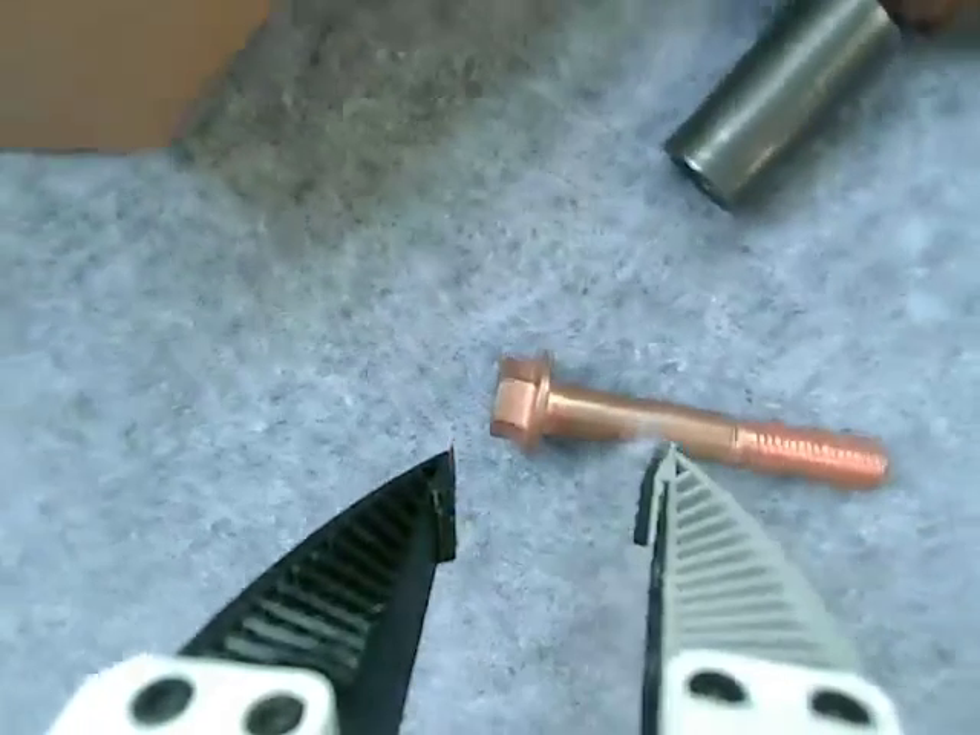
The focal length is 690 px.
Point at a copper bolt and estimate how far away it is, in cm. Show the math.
Pixel: (674, 431)
Opposite edges: (497, 396), (881, 445)
Size in the image = √((881 − 497)² + (445 − 396)²) = 387 px
Actual size ≈ 7.3 cm
Distance from the camera = focal length × actual size ÷ size in the image = 690 × 7.3 ÷ 387 = 13.0 cm
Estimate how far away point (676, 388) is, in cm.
13.3
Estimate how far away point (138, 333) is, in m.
0.14
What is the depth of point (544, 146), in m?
0.12
